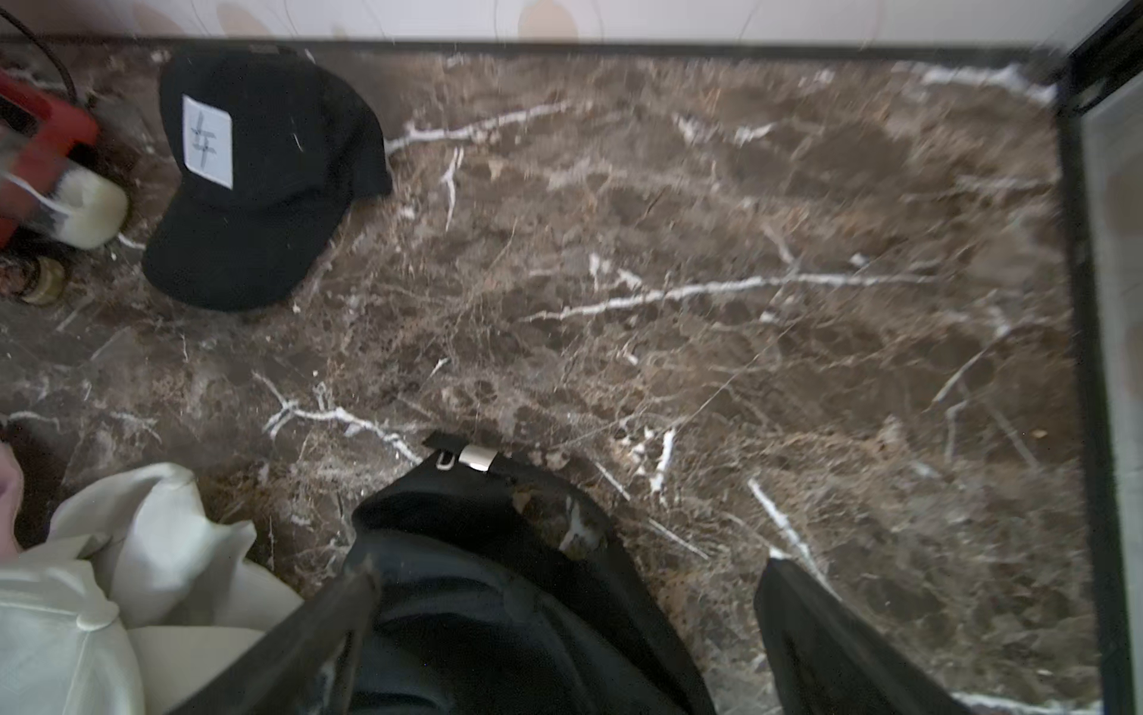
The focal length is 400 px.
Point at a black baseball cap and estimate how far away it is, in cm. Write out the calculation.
Position in the image: (275, 140)
Opposite edges: (182, 173), (389, 193)
Size in pixels = √((389 - 182)² + (193 - 173)²) = 208 px
Real size ≈ 16.3 cm
Depth = focal length · real size / size in pixels = 400 · 16.3 / 208 = 31.3 cm
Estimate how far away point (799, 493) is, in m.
0.246
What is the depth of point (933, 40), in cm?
31.4
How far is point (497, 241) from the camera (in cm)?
31.4
